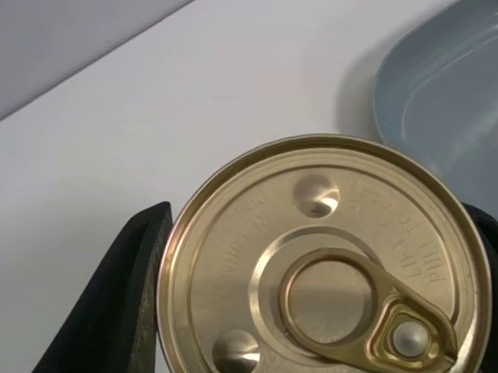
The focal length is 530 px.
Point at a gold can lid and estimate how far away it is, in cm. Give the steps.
Position in the image: (326, 278)
Endpoints: (158, 302), (490, 302)
Apparent size = 490 - 158 = 332 px
Real size ≈ 6.3 cm
Distance = focal length · real size / apparent size = 530 · 6.3 / 332 = 10.1 cm
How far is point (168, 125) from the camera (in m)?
0.279
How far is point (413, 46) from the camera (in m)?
0.268
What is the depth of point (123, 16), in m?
0.262
